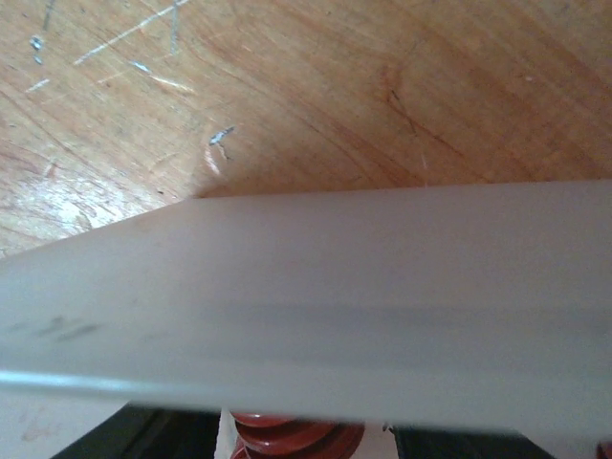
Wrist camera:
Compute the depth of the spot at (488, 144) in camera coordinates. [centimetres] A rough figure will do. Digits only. 8
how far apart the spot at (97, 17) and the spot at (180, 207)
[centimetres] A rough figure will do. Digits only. 5
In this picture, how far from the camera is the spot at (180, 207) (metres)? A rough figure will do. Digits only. 0.09
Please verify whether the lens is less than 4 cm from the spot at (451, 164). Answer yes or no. No
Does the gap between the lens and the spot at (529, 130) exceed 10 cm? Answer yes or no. No
